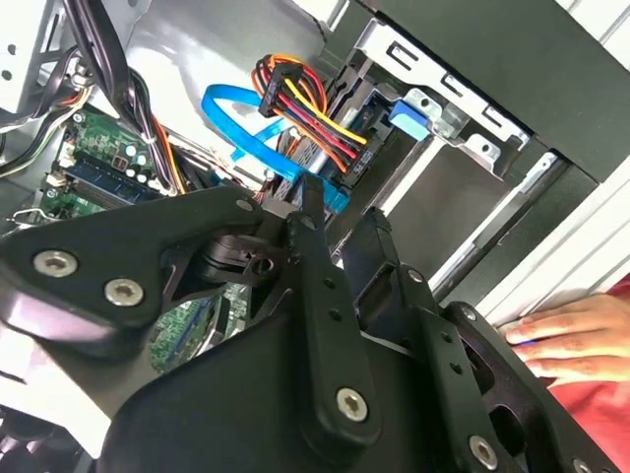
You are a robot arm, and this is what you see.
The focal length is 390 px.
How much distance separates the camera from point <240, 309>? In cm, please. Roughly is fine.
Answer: 39 cm
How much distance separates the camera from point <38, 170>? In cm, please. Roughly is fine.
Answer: 32 cm
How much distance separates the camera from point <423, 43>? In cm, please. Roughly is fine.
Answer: 14 cm
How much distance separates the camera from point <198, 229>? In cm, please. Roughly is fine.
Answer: 9 cm
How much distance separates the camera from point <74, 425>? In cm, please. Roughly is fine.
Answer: 7 cm
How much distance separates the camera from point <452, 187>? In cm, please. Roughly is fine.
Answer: 25 cm
